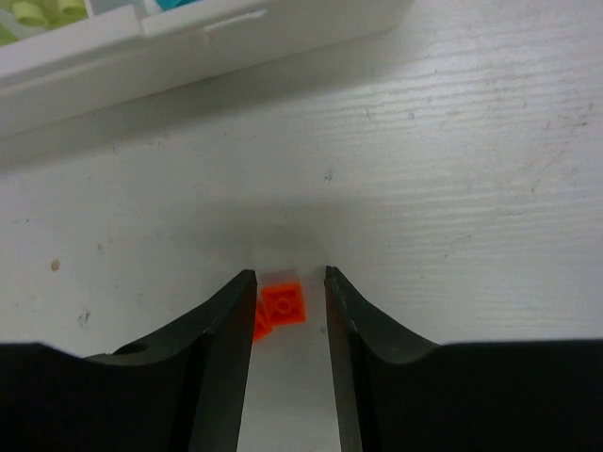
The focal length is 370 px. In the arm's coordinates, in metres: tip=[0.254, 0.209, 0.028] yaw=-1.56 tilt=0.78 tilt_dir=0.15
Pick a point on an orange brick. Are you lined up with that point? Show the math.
Orange brick: pixel (283, 303)
Spot straight below the gripper: (292, 274)
Gap right in the picture ≈ -0.003 m
Gap up in the picture ≈ -0.012 m
Picture right, in the arm's axes = (cos(yaw), sin(yaw)) = (cos(-1.56), sin(-1.56)) = (0.011, -1.000)
Picture up, in the arm's axes = (-sin(yaw), cos(yaw)) = (1.000, 0.011)
Move = gap right * picture right + gap up * picture up = -0.003 * (0.011, -1.000) + (-0.012) * (1.000, 0.011) = (-0.012, 0.003) m
Goal = tip + move = (0.254, 0.209) + (-0.012, 0.003) = (0.242, 0.212) m
Distance to move = sqrt((-0.012)^2 + 0.003^2) = 0.012 m
Lined up (within 0.02 m)? 0.012 < 0.02, so yes
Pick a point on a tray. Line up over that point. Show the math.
Tray: pixel (188, 52)
Spot straight below the gripper: (292, 274)
Gap right in the picture ≈ -0.020 m
Gap up in the picture ≈ 0.074 m
Picture right, in the arm's axes = (cos(yaw), sin(yaw)) = (cos(-1.56), sin(-1.56)) = (0.011, -1.000)
Picture up, in the arm's axes = (-sin(yaw), cos(yaw)) = (1.000, 0.011)
Move = gap right * picture right + gap up * picture up = -0.020 * (0.011, -1.000) + 0.074 * (1.000, 0.011) = (0.074, 0.021) m
Goal = tip + move = (0.254, 0.209) + (0.074, 0.021) = (0.328, 0.230) m
Distance to move = sqrt(0.074^2 + 0.021^2) = 0.077 m
Lined up before moving (within 0.02 m)? 0.077 >= 0.02, so no
